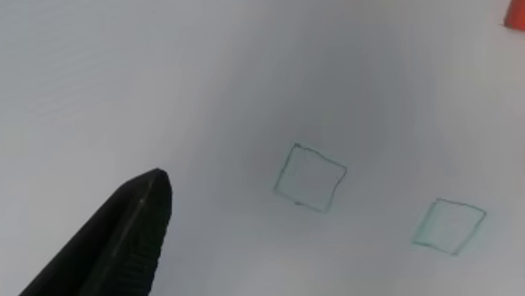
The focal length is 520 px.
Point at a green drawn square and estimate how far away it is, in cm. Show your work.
Pixel: (452, 222)
Endpoints: (436, 248), (461, 204)
Span in the image = √((461 − 436)² + (248 − 204)²) = 51 px
Actual span ≈ 3.8 cm
Depth = focal length × actual span / span in the image = 520 × 3.8 / 51 = 38.7 cm
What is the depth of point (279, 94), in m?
0.309
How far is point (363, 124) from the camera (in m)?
0.327
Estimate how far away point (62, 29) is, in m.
0.272
